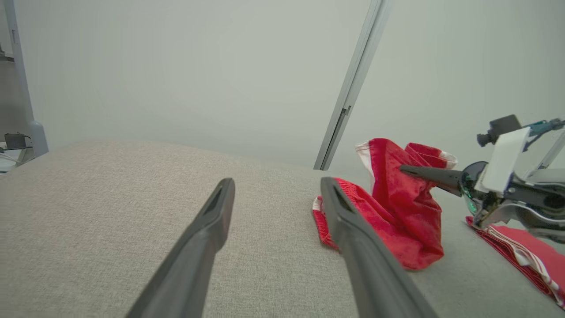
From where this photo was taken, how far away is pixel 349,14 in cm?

63.8cm

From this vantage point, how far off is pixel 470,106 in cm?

78.8cm

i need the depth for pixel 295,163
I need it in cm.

83.7cm

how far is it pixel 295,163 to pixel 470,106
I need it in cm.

69.5cm

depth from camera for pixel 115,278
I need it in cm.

19.2cm

